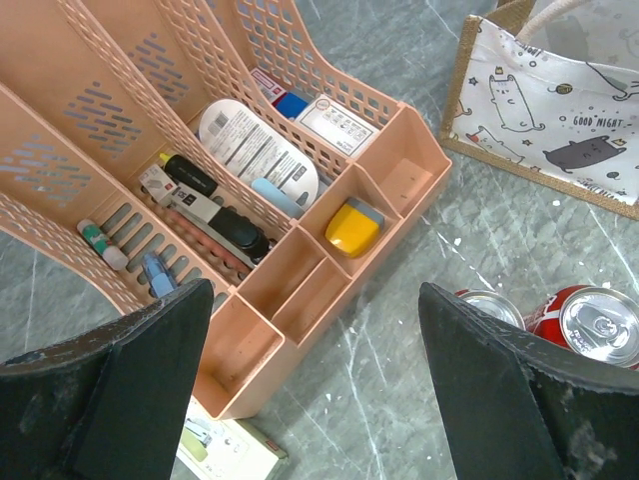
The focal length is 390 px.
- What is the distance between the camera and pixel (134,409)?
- 95 millimetres
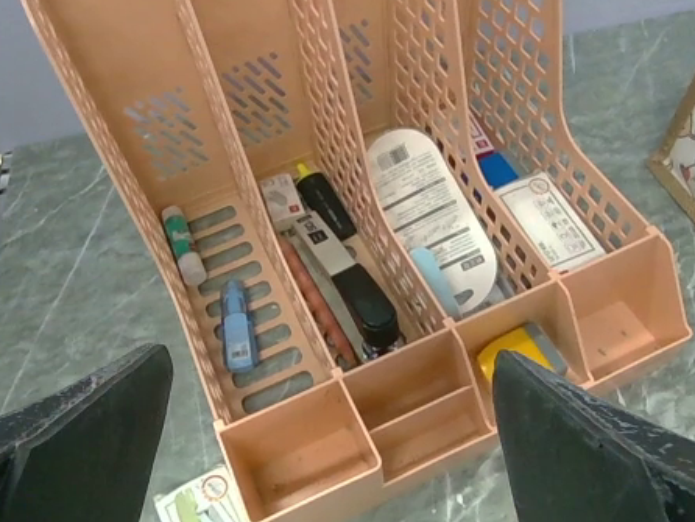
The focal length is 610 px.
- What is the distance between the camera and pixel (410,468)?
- 420 millimetres
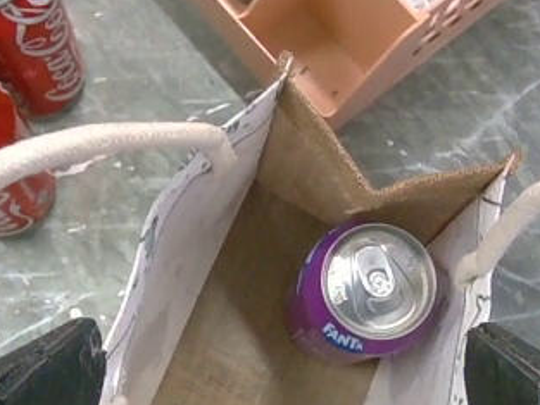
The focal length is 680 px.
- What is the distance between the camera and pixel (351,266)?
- 307 millimetres
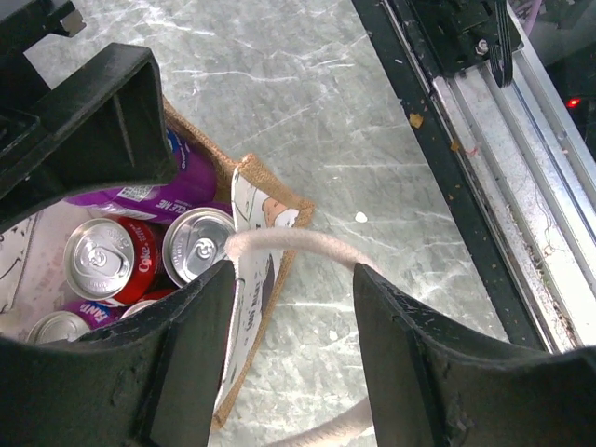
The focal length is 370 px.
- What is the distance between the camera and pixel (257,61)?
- 362 millimetres
